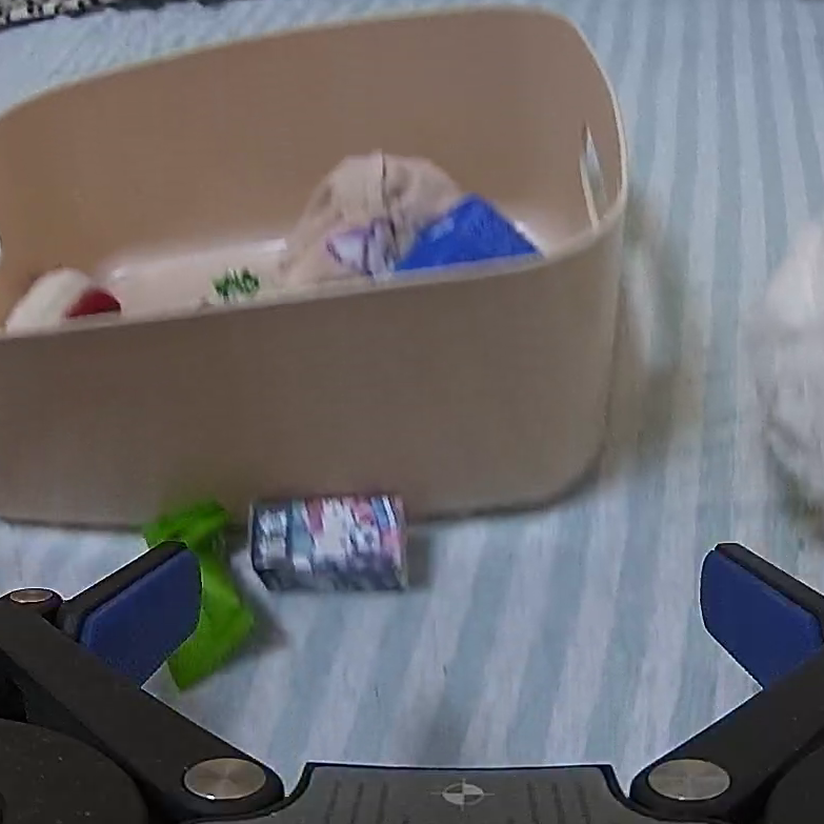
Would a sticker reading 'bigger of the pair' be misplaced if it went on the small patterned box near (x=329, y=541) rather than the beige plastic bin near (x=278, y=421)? yes
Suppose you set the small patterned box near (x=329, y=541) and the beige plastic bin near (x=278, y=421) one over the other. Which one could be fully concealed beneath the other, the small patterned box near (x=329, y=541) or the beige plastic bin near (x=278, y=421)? the small patterned box
